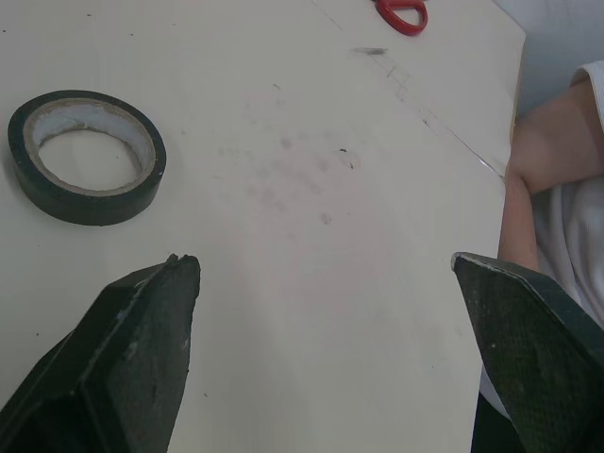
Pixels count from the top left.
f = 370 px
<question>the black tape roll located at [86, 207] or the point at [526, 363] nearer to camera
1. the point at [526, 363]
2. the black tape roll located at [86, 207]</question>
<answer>1</answer>
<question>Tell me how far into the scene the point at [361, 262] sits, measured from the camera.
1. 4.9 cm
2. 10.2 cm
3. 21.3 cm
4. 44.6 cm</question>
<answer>3</answer>
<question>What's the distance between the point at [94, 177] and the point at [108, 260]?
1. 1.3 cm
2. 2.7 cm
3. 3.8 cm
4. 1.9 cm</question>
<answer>3</answer>
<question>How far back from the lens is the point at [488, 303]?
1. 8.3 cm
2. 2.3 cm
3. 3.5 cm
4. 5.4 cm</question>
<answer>1</answer>
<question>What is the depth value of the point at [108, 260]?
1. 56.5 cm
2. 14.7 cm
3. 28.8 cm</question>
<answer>2</answer>
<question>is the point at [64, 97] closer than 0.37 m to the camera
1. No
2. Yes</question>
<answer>2</answer>
